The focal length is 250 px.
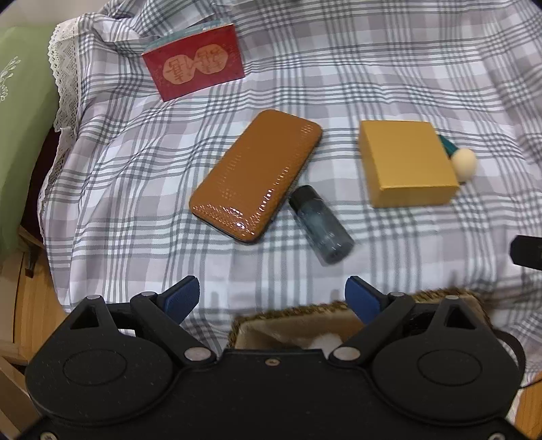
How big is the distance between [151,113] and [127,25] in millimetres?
195

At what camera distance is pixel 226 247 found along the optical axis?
0.222 metres

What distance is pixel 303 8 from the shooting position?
0.925ft

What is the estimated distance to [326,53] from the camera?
34.1 cm

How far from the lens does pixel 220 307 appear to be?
201 mm

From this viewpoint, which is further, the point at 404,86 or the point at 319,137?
the point at 404,86

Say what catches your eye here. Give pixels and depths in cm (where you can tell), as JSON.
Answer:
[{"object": "small dark bottle", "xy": [320, 225], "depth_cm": 19.4}, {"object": "green cushion", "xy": [20, 135]}, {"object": "brown case", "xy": [256, 179], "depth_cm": 23.1}, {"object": "white plush toy", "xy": [325, 338], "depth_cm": 18.6}, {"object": "yellow box", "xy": [407, 162], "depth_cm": 20.1}, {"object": "red box", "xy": [196, 73], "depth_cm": 31.8}]

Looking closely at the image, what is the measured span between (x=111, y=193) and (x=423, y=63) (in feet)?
1.607

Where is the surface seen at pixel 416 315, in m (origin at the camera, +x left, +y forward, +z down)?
(-0.054, 0.081, 0.037)

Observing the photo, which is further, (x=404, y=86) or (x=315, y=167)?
(x=404, y=86)

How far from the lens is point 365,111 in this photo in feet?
0.917

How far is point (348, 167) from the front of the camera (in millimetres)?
242

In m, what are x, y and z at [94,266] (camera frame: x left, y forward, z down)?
(0.205, 0.234, 0.053)

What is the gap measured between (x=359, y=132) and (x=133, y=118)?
329 mm

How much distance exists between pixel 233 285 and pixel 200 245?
5.1cm

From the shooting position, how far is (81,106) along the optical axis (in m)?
0.285

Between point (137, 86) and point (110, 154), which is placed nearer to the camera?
point (110, 154)

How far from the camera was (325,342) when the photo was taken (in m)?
0.185
